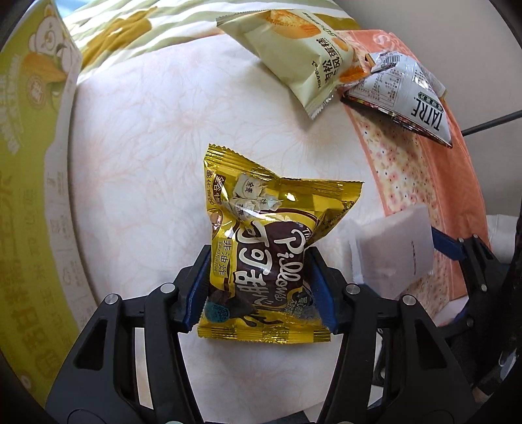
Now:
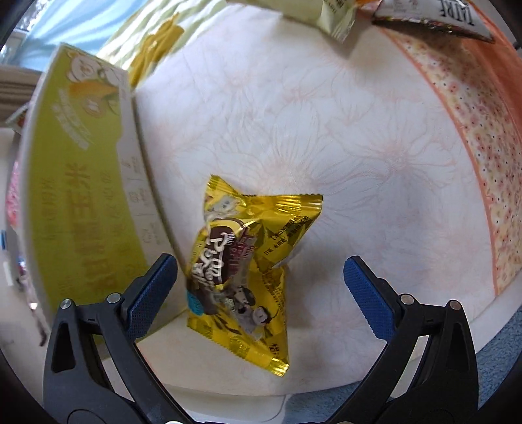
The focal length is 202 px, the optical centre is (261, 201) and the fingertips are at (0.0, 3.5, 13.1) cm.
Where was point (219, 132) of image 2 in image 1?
[154, 175]
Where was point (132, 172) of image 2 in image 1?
[56, 193]
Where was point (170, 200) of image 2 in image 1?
[89, 235]
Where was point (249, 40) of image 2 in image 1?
[216, 76]
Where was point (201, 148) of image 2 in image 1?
[131, 186]
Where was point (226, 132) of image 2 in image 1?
[163, 178]
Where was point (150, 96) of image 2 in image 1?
[93, 100]
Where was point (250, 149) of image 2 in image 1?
[185, 205]
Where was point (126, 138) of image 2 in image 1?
[56, 146]
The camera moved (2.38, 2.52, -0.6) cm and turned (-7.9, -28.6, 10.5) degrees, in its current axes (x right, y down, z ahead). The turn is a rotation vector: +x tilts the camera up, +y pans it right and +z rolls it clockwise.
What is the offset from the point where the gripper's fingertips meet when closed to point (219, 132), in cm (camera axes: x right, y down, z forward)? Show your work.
Match in image 1: (154, 175)
Lens distortion: too large to triangulate
Depth by eye ≈ 15.0 cm
Right of the camera ≈ -3.4 cm
Down from the camera ≈ -5.4 cm
From the fingertips = (right, down, depth) - fingertips = (-3.4, -5.4, 15.0) - (0.0, 3.5, 13.1) = (-3.4, -8.9, 1.9) cm
Would the fingertips close on that exact spot? no
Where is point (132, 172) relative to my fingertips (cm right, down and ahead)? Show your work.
Match in image 1: (56, 193)
Lens distortion: too large to triangulate
Depth by eye ≈ 17.2 cm
Right of the camera ≈ -13.1 cm
Down from the camera ≈ -2.9 cm
From the fingertips = (right, down, depth) - fingertips = (-13.1, -2.9, 17.2) - (0.0, 3.5, 13.1) = (-13.1, -6.4, 4.1) cm
Would the fingertips close on that exact spot? no
